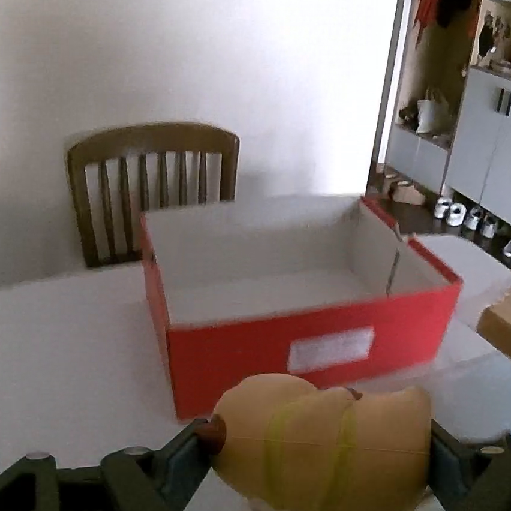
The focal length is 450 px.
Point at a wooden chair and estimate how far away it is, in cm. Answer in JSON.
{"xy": [151, 184], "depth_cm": 113.9}
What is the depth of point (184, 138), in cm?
107.3
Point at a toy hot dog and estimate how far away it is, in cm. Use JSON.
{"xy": [313, 418], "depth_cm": 12.2}
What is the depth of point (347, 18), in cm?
107.8
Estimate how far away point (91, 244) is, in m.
1.117
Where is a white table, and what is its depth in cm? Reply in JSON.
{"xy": [49, 352], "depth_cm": 42.3}
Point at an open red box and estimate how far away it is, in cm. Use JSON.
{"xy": [313, 328], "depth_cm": 36.6}
